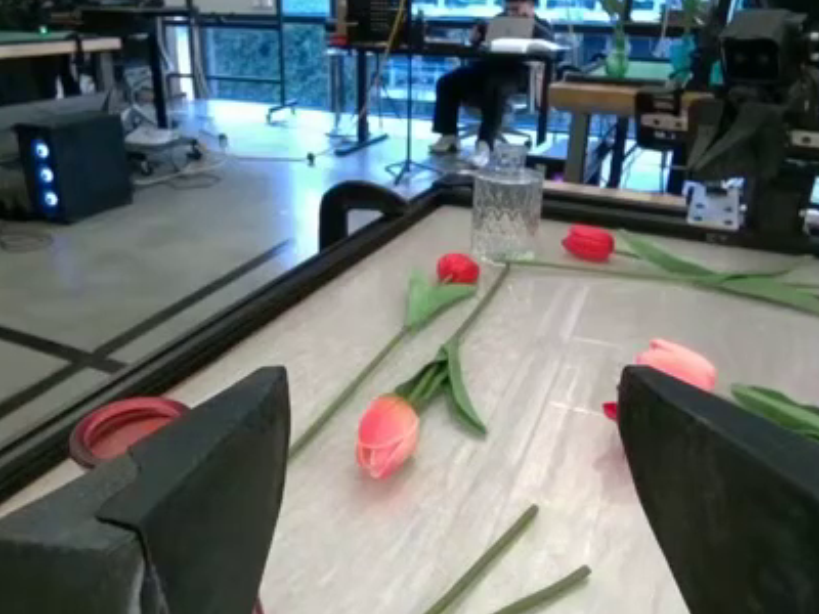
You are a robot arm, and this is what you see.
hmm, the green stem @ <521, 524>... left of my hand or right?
Right
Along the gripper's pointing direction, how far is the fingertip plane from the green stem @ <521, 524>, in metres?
~0.161 metres
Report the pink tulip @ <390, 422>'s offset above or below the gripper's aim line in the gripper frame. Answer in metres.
0.129 metres down
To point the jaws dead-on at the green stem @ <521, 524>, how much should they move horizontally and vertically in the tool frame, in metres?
0.050 metres right, 0.160 metres down
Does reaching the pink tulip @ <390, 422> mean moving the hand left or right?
Left
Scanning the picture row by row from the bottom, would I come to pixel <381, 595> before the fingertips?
Yes
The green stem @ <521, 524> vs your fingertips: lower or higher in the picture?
Lower
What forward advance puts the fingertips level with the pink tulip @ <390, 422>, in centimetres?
~20.2 centimetres
